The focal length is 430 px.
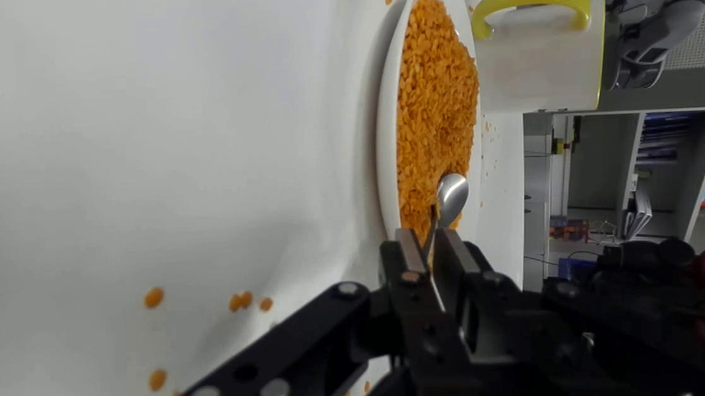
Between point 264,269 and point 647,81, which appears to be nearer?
point 264,269

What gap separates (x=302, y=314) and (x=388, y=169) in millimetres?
87

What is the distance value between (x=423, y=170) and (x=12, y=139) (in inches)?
7.03

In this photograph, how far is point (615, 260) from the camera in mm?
1759

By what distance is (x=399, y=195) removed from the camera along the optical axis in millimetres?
203

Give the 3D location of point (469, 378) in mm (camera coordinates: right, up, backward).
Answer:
(21, -33, -78)

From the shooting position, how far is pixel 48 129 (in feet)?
0.230

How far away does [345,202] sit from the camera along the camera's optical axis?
0.551 ft

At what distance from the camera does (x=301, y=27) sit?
0.137 meters

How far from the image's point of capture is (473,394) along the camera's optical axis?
0.245ft

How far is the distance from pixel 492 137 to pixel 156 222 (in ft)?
1.532

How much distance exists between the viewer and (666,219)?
2.659 metres

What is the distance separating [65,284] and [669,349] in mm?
123

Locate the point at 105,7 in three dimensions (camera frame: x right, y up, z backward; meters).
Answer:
(-0.045, 0.035, -0.079)

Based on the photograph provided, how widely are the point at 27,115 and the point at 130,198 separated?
23mm

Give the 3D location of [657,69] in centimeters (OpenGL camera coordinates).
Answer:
(82.3, 34.9, -119.5)

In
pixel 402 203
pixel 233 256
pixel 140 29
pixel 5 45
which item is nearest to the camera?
pixel 5 45

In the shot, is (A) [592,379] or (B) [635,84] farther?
(B) [635,84]

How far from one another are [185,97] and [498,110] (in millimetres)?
311

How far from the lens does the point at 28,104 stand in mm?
67

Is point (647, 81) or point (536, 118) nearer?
point (647, 81)

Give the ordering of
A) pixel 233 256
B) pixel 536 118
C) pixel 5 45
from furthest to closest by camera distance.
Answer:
1. pixel 536 118
2. pixel 233 256
3. pixel 5 45

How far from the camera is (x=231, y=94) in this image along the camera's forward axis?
10.9 centimetres
